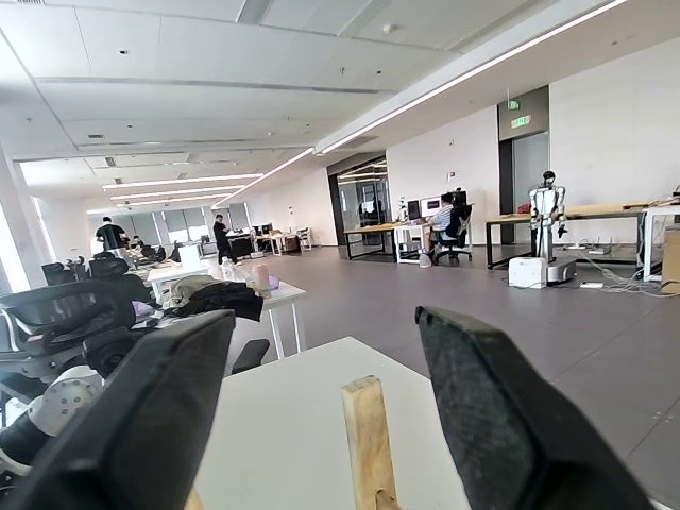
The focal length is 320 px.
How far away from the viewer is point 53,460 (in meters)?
0.06

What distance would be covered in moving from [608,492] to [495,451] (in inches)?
0.73

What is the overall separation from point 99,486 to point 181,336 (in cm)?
3.0

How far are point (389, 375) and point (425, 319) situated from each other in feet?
2.17

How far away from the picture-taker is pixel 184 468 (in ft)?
0.24

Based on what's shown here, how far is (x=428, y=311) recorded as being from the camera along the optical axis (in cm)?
9.2

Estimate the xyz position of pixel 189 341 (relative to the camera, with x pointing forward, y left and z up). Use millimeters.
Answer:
(75, 33, -13)

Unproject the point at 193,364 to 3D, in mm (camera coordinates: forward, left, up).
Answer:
(75, 32, -19)

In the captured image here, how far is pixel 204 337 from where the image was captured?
82 mm

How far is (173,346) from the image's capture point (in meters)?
0.07

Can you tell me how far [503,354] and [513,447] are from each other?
17 millimetres

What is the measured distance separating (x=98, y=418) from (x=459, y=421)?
0.08m

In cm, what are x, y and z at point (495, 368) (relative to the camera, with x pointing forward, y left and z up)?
(6.4, -3.2, -1.7)

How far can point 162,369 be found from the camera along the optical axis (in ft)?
0.22

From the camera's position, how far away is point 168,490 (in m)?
0.07

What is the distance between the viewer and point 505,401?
61 millimetres

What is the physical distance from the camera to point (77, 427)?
6.1cm
